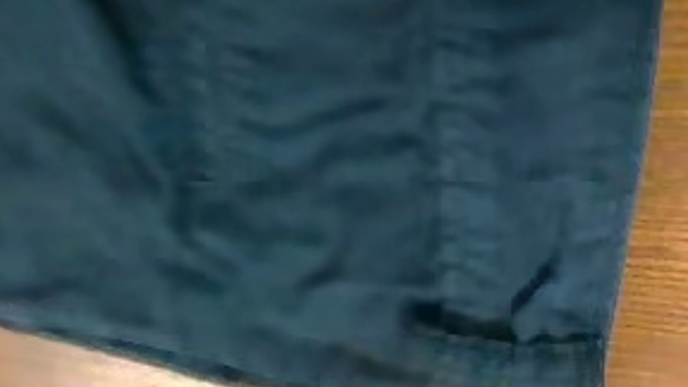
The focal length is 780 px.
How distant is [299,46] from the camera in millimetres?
184

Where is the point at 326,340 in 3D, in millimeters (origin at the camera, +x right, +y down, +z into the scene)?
(-4, 40, 222)

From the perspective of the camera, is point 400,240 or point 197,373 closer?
point 400,240

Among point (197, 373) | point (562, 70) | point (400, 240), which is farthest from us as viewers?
point (197, 373)

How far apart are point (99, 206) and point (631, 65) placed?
165 mm

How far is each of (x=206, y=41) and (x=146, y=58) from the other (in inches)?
0.84

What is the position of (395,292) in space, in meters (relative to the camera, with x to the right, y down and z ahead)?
(0.014, 0.025, 0.202)

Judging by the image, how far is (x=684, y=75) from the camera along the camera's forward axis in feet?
0.461

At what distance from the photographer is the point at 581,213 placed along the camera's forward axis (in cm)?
16.4

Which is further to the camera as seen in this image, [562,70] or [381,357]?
[381,357]

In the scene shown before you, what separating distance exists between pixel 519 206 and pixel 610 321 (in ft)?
0.114

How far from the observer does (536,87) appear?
0.156 meters

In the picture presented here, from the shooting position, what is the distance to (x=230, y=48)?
195 millimetres

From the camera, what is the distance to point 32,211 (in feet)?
0.874

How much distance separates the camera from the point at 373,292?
20.5 centimetres

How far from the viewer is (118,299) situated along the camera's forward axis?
10.33 inches

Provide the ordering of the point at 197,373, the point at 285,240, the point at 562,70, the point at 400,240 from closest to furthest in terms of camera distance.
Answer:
the point at 562,70 → the point at 400,240 → the point at 285,240 → the point at 197,373

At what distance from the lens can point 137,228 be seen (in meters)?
0.243

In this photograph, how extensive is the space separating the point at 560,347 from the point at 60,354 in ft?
0.622

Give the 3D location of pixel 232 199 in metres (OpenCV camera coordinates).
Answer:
(-0.028, 0.001, 0.217)

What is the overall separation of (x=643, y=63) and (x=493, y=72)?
0.031m

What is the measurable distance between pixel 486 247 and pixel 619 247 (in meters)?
0.032

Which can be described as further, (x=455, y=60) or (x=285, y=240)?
(x=285, y=240)
